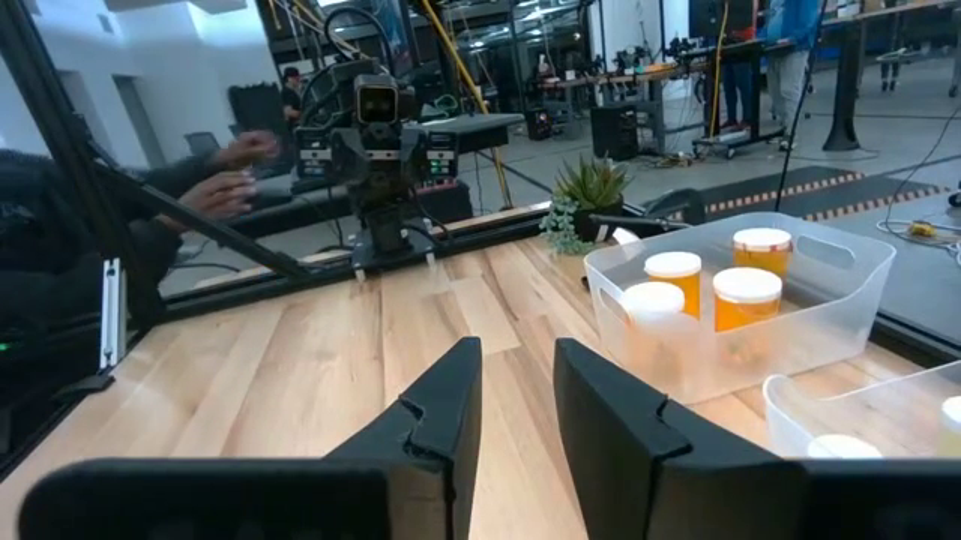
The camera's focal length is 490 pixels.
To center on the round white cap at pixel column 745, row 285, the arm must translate right.
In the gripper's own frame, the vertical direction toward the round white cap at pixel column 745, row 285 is down.
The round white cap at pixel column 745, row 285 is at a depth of 35.5 cm.
